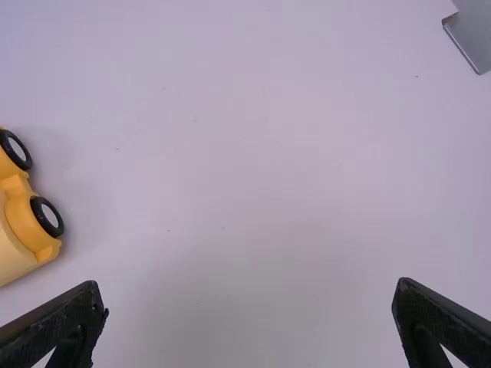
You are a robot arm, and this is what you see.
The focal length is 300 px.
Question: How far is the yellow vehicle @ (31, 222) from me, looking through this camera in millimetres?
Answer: About 159 mm from the camera.

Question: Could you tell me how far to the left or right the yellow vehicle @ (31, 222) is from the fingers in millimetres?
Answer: 116 mm left, more or less.

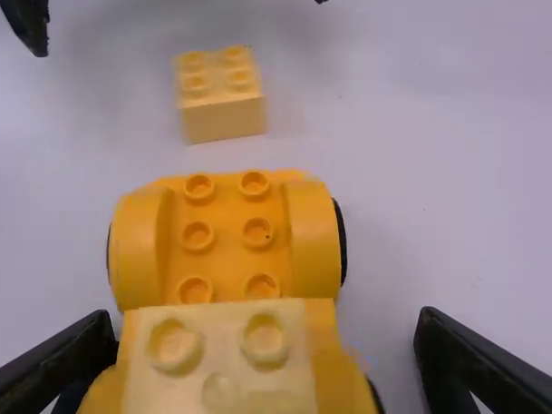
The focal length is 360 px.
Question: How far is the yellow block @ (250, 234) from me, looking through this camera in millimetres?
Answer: About 95 mm from the camera.

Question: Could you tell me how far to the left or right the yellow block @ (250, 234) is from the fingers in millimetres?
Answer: 4 mm left, more or less.

